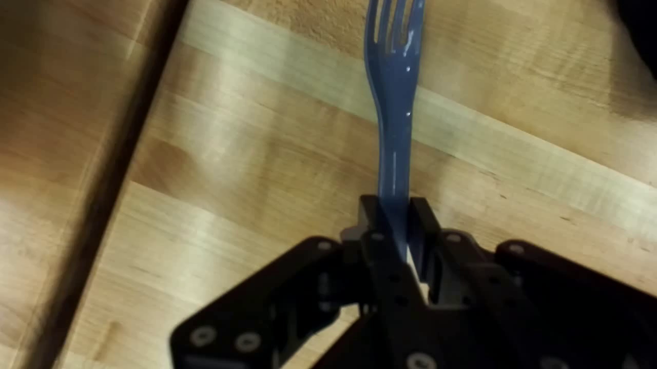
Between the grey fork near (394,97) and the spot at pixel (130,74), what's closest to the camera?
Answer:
grey fork near (394,97)
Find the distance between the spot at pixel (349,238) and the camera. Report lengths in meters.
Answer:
0.146
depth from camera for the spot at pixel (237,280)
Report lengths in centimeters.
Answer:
21.6
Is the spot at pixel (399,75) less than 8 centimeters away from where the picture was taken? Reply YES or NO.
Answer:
NO
